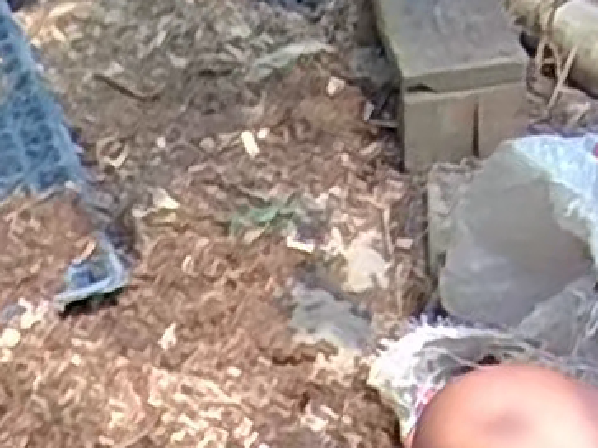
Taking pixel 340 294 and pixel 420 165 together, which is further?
pixel 420 165

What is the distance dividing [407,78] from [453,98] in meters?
0.052

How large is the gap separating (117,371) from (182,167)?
1.600ft

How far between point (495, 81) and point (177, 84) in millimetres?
381

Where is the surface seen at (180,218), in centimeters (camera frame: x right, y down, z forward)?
(-11.4, -0.6, 105.6)

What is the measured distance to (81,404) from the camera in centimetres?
64.2

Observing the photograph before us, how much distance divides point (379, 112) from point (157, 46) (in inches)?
12.58

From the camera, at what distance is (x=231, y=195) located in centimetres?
109.7

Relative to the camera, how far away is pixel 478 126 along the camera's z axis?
3.560ft

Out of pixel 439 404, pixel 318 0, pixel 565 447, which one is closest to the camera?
pixel 565 447

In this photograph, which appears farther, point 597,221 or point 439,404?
point 597,221

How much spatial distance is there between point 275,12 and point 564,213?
696 millimetres

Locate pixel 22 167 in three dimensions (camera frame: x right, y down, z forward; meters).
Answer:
(-0.264, -0.055, 1.052)

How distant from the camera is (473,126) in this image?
108.6 centimetres

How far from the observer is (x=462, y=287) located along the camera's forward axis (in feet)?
2.888

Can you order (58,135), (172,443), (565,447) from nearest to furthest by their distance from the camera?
(565,447) < (172,443) < (58,135)

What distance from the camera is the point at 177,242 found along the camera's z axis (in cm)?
102.2

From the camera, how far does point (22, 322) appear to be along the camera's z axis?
2.893 feet

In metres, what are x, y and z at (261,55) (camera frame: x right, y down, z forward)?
(-0.045, -0.199, 1.274)

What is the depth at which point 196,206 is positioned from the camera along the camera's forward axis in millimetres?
1072

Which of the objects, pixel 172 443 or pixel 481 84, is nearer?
pixel 172 443

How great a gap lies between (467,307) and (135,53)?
0.609m

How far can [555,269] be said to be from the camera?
814mm
